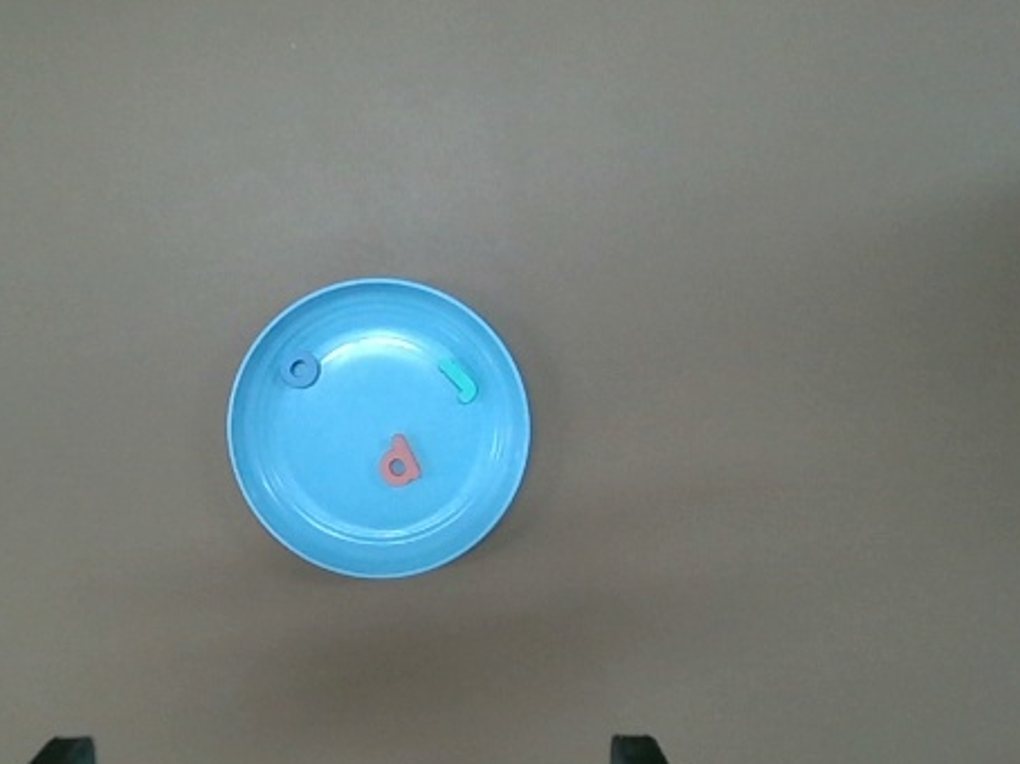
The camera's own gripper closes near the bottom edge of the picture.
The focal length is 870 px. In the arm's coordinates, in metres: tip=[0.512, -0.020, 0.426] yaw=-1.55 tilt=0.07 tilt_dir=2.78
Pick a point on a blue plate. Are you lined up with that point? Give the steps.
Blue plate: pixel (376, 403)
Going straight down, the gripper lands at: (412, 422)
Error right in the image ≈ -0.024 m
Error up in the image ≈ 0.013 m
Image right, in the arm's axes = (cos(yaw), sin(yaw)) = (cos(-1.55), sin(-1.55)) = (0.021, -1.000)
Image up, in the arm's axes = (-sin(yaw), cos(yaw)) = (1.000, 0.021)
Move = error right * image right + error up * image up = -0.024 * (0.021, -1.000) + 0.013 * (1.000, 0.021) = (0.012, 0.024) m
New position = tip + move = (0.512, -0.020) + (0.012, 0.024) = (0.524, 0.004) m
Distance to move = sqrt(0.012^2 + 0.024^2) = 0.027 m
Lined up (within 0.02 m)? 0.027 >= 0.02, so no
